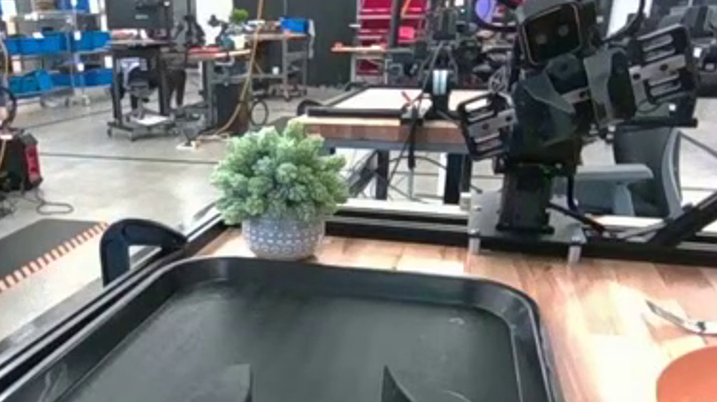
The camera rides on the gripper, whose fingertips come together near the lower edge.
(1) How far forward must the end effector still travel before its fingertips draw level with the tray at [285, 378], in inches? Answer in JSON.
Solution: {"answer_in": 12.7}
